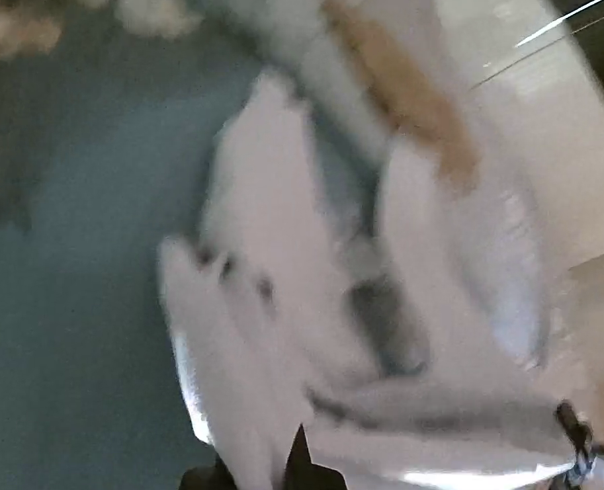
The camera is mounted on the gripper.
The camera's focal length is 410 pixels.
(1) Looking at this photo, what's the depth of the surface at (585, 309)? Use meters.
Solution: 1.385 m
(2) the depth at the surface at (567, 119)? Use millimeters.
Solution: 1454 mm
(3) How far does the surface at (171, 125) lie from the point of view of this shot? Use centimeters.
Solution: 28.9 cm
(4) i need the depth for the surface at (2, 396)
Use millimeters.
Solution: 136 mm
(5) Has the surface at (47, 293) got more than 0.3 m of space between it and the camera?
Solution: Nope
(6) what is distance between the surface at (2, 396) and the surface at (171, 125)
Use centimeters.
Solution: 22.3 cm
